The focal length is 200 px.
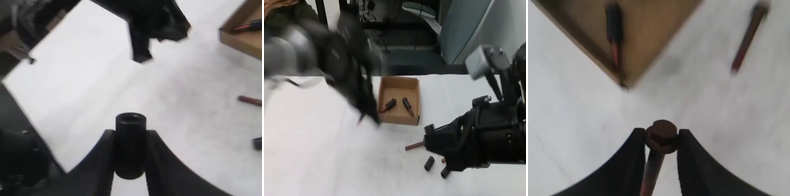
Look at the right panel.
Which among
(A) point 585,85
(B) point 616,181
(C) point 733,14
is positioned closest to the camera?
(B) point 616,181

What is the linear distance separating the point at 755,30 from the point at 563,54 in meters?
0.246

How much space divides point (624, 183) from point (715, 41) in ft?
0.731

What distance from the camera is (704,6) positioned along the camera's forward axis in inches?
9.91

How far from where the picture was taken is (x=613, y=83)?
26.8 centimetres

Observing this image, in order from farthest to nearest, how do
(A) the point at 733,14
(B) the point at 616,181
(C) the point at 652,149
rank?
(A) the point at 733,14
(C) the point at 652,149
(B) the point at 616,181

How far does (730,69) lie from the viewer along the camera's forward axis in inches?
9.87

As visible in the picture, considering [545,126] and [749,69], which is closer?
[749,69]

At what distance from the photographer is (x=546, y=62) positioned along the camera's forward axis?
10.99 inches

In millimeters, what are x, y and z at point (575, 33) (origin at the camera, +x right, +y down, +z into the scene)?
(-101, -68, 246)

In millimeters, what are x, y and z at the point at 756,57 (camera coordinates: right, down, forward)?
(118, -39, 247)

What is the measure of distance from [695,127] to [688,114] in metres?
0.018

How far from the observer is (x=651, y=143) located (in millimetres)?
107

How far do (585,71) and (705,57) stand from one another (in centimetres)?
15.9

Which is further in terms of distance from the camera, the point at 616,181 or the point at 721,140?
the point at 721,140

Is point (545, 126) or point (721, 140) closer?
point (721, 140)

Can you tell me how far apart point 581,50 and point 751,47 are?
0.657 ft

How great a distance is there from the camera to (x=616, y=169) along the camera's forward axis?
0.074 meters

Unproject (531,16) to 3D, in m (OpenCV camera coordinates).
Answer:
(-0.178, -0.101, 0.282)

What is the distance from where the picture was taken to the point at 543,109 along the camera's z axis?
27.8cm

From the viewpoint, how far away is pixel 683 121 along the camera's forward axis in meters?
0.256

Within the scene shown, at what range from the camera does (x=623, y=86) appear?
9.43 inches

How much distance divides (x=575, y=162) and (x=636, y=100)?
0.114 m
